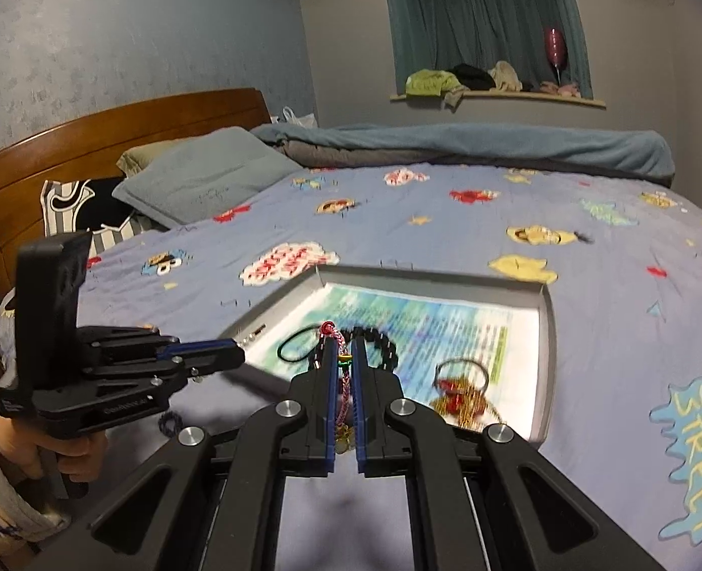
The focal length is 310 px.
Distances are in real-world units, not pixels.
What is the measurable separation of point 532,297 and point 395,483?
0.753ft

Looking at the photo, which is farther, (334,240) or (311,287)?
(334,240)

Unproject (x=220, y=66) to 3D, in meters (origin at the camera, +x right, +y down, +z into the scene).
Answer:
(-0.773, -1.299, 1.389)

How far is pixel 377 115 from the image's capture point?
2162mm

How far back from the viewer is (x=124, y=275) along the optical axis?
570 mm

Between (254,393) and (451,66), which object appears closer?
(254,393)

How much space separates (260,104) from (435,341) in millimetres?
1929

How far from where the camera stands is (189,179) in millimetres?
899

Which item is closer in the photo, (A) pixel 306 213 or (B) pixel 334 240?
(B) pixel 334 240

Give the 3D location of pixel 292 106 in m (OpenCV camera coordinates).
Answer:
(-0.430, -1.337, 2.029)

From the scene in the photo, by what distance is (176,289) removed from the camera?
480 millimetres

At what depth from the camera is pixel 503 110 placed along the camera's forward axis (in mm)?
1739

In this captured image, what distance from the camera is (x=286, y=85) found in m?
1.921

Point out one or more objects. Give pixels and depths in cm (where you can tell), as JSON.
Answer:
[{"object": "cartoon bedsheet", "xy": [623, 346]}, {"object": "wooden headboard", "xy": [93, 139], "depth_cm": 83.7}, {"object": "pink braided cord bracelet", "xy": [345, 391]}]

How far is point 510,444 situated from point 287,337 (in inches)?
11.32

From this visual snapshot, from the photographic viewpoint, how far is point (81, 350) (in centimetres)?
14.8

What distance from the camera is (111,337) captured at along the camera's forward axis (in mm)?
178

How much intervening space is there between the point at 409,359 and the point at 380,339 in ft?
0.115
